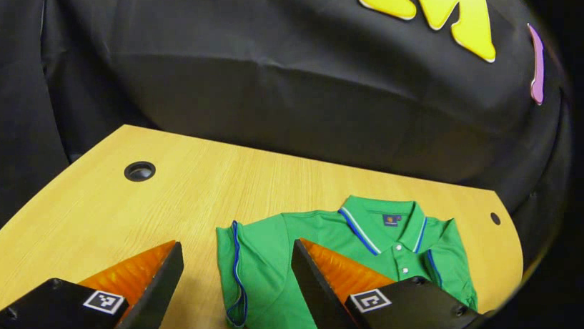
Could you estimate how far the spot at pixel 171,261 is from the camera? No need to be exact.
4 inches

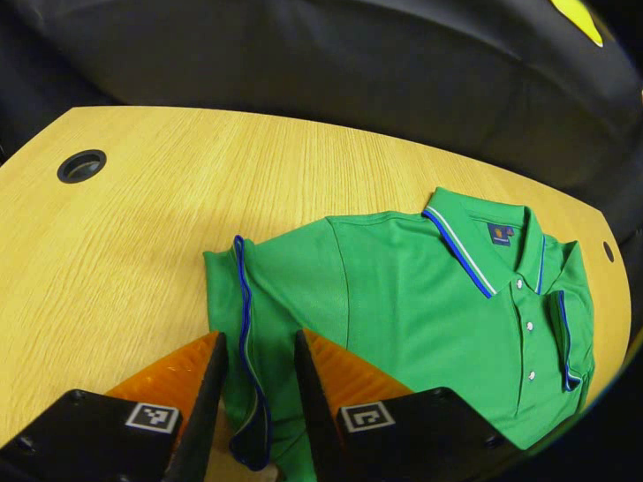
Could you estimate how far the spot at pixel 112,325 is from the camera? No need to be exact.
5 inches

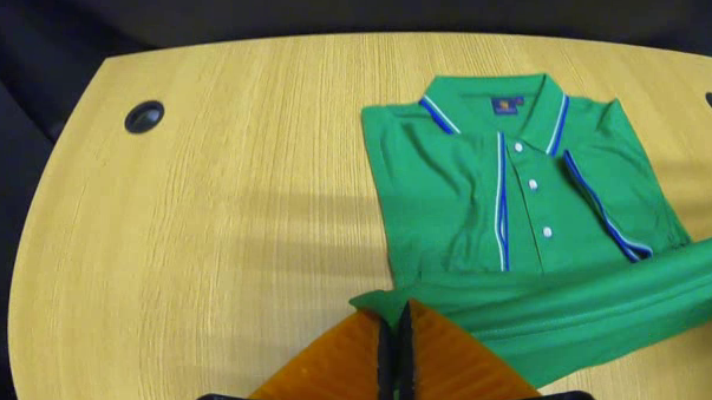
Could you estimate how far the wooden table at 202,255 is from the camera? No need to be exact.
13 inches

